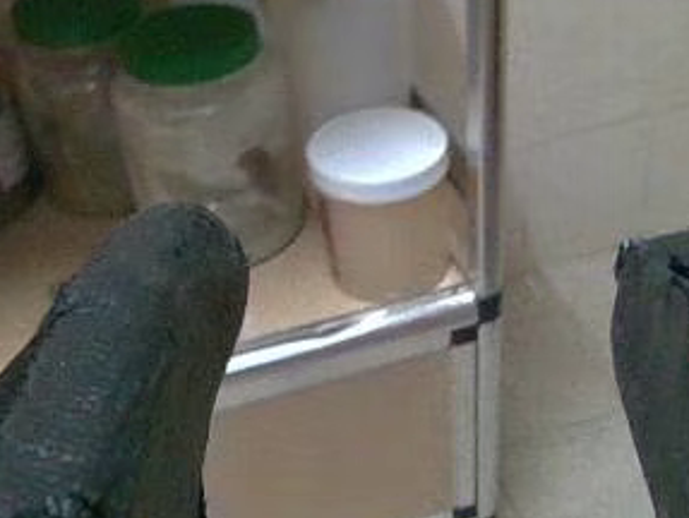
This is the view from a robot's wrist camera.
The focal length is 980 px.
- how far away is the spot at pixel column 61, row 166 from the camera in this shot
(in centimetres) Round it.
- 89 cm
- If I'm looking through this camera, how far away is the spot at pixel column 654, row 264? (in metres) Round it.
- 0.09 m
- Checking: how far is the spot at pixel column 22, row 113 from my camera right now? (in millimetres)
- 883 mm
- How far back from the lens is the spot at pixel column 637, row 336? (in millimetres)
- 96 mm
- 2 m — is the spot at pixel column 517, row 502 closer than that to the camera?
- Yep
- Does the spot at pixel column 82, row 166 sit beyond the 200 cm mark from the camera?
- Nope
